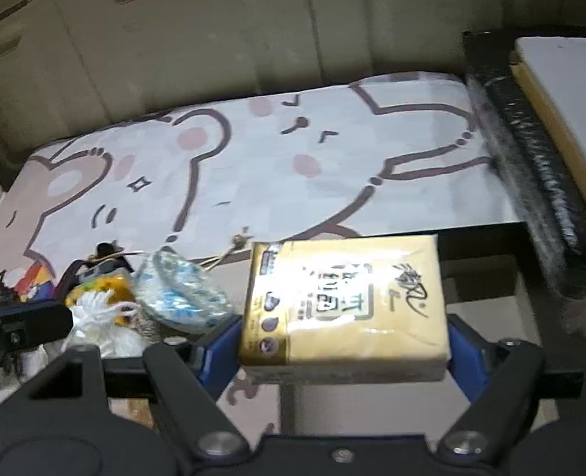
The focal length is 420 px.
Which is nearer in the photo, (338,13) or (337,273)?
(337,273)

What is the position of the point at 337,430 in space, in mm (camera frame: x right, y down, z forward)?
(31, 149, 303)

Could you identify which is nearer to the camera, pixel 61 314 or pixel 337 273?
pixel 337 273

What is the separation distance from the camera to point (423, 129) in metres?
0.469

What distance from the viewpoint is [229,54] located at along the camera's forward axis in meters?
0.534

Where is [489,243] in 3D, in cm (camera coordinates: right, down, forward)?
(15.8, 0.5, 31.7)

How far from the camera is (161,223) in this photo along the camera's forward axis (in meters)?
0.462

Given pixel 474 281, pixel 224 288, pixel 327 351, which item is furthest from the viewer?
pixel 224 288

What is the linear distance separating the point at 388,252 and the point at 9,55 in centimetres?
67.4

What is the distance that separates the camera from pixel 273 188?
458mm

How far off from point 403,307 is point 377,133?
0.384 meters

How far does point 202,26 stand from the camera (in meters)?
0.500

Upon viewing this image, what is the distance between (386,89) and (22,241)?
54.3 centimetres

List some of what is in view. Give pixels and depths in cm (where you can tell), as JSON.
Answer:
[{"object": "gold tissue pack", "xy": [344, 301], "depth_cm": 13.3}, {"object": "bag", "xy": [101, 324]}]

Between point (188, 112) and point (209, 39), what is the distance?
10.9 cm

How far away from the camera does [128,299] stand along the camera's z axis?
14.99 inches

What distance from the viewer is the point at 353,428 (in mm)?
300

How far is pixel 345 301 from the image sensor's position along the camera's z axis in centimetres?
13.3
